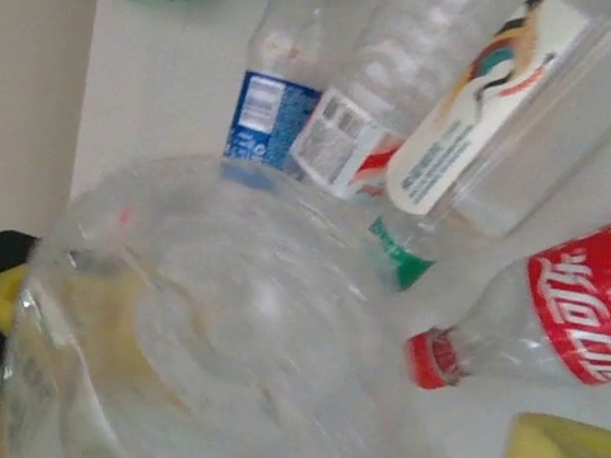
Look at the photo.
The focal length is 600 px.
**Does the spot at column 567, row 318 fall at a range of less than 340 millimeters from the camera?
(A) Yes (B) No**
(A) Yes

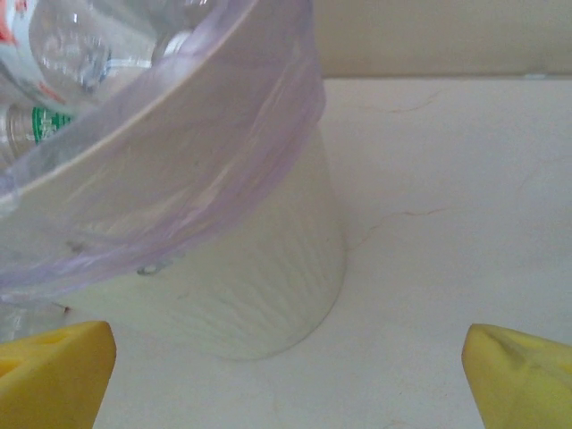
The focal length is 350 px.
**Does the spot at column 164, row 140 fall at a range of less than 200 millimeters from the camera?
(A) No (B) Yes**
(B) Yes

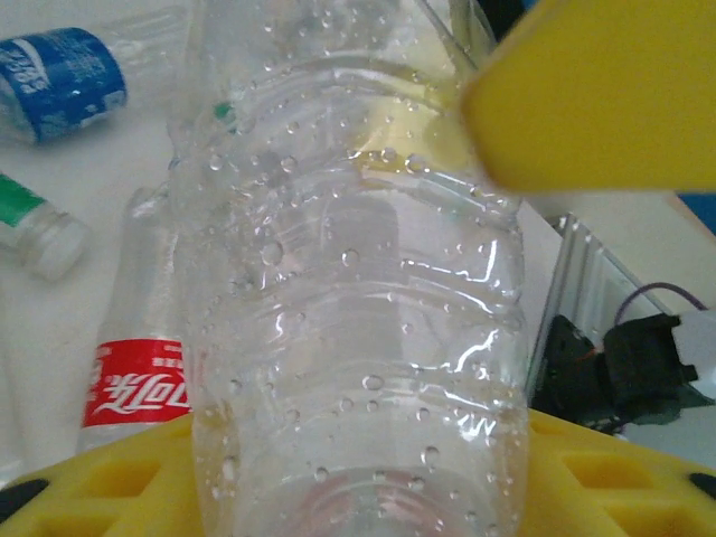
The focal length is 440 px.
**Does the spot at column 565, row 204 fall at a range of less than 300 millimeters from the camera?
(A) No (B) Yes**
(A) No

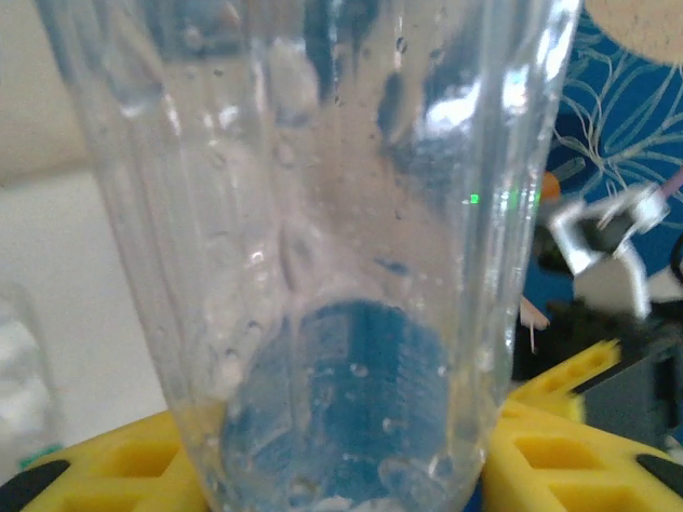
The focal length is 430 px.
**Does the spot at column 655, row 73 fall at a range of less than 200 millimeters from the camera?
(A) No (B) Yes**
(A) No

